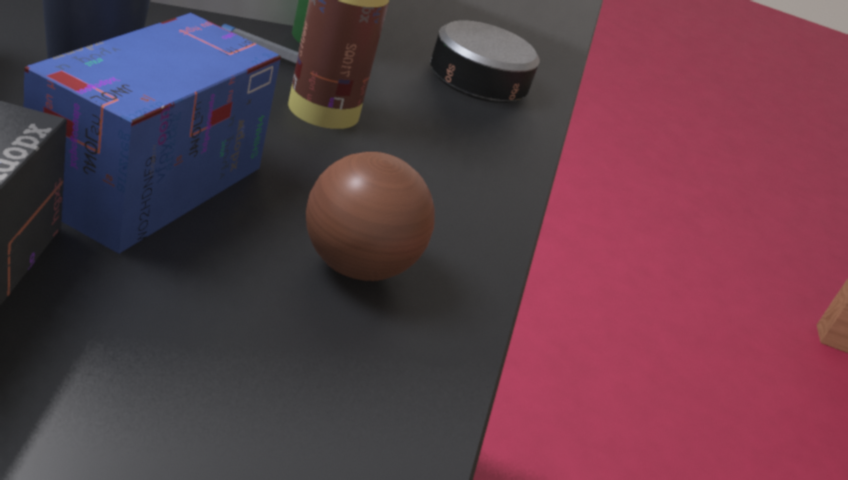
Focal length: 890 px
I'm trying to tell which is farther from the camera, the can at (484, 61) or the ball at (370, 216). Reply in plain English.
the can

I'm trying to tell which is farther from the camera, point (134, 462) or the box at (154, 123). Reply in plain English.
the box at (154, 123)

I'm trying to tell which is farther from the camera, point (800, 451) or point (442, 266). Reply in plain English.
point (800, 451)

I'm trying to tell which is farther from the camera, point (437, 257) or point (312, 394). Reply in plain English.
point (437, 257)

